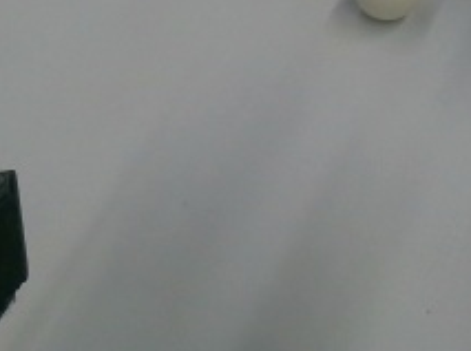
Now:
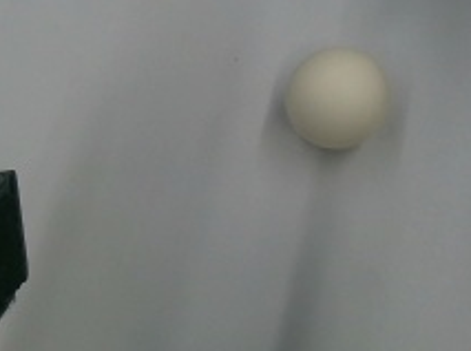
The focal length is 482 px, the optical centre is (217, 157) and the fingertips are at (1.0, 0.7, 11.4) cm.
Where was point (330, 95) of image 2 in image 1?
out of view
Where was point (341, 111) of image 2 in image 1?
out of view
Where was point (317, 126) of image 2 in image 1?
out of view
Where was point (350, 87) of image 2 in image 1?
out of view
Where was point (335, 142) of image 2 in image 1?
[383, 10]
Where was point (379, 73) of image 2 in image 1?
out of view
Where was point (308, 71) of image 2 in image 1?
out of view
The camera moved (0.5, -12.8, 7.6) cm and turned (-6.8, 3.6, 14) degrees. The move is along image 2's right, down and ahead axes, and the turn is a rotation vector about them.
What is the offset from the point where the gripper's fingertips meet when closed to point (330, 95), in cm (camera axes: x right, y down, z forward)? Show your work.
Match in image 1: out of view, so can't triangulate
Depth ≈ 17.9 cm
Right of the camera = (x - centre x) × depth / focal length = (330 - 217) × 17.9 / 482 = 4.2 cm
Down from the camera = (y - centre y) × depth / focal length = (95 - 157) × 17.9 / 482 = -2.3 cm
Offset = (right, down, depth) - fingertips = (4.2, -2.3, 17.9) - (1.0, 0.7, 11.4) = (3.2, -3.0, 6.5) cm
Is that point where the fingertips would close? no
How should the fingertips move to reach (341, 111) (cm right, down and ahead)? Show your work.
Match in image 1: out of view, so can't triangulate
Depth ≈ 18.0 cm
Right of the camera = (x - centre x) × depth / focal length = (341 - 217) × 18.0 / 482 = 4.6 cm
Down from the camera = (y - centre y) × depth / focal length = (111 - 157) × 18.0 / 482 = -1.7 cm
Offset = (right, down, depth) - fingertips = (4.6, -1.7, 18.0) - (1.0, 0.7, 11.4) = (3.6, -2.4, 6.6) cm
Is that point where the fingertips would close? no
